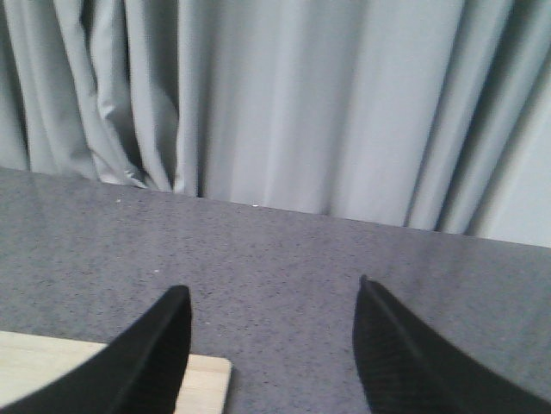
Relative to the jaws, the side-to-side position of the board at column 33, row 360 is 221 mm left.
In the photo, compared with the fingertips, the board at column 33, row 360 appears lower.
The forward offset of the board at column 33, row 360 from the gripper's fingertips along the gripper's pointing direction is 215 mm.
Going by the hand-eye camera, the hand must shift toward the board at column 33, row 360 down.
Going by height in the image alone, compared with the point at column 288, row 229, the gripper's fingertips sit lower.
